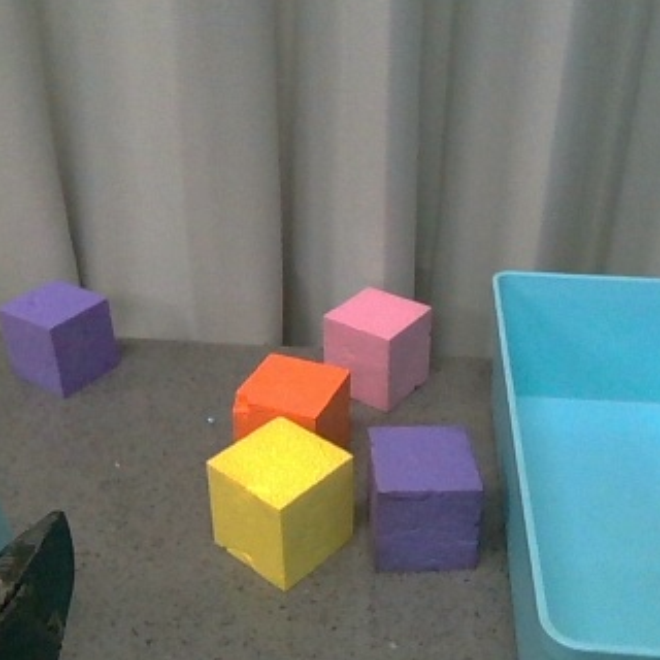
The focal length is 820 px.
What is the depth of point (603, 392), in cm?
61.6
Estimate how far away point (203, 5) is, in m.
0.56
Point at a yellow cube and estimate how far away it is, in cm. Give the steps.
Location: (281, 485)
Opposite edges: (221, 454), (345, 543)
Size in the image = √((345 - 221)² + (543 - 454)²) = 153 px
Actual size ≈ 9.0 cm
Depth = focal length × actual size / size in the image = 820 × 9.0 / 153 = 48.2 cm
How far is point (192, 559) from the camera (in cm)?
47.7
